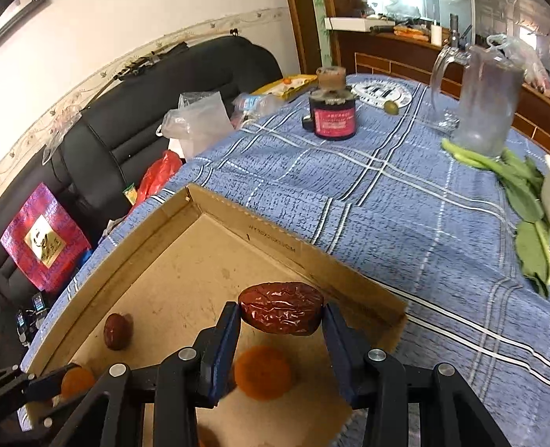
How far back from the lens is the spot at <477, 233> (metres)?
0.159 metres or so.
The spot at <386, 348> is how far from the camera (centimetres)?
Approximately 10.3 centimetres.
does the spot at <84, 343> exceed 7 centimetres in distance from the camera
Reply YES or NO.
YES
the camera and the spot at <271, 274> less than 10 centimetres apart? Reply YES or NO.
NO
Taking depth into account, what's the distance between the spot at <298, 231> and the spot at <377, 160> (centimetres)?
They're about 12.9 centimetres apart.
